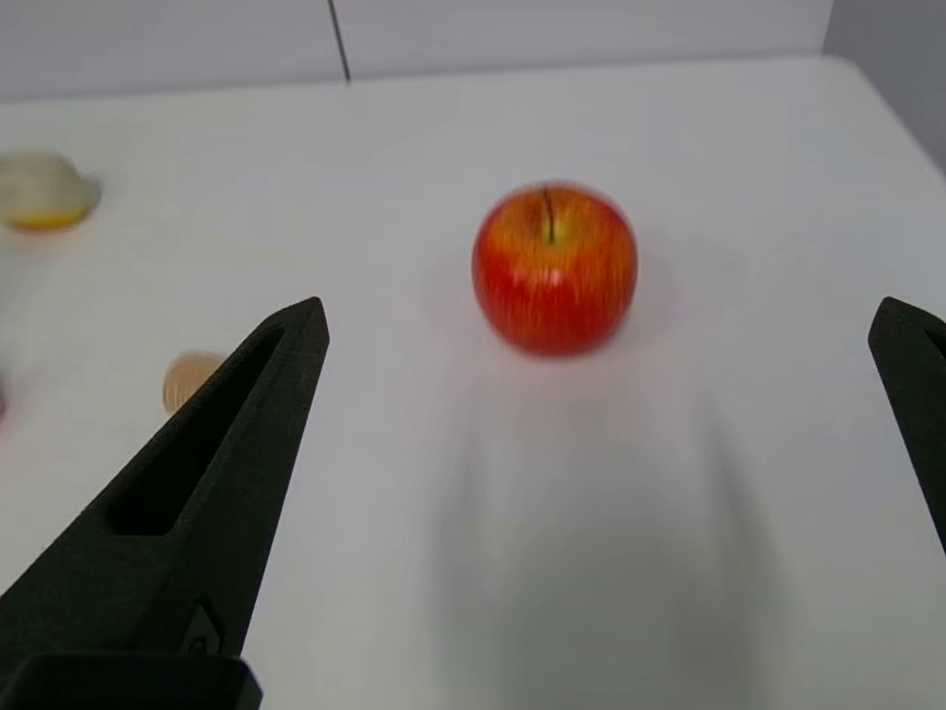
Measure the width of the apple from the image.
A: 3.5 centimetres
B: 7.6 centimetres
B: 7.6 centimetres
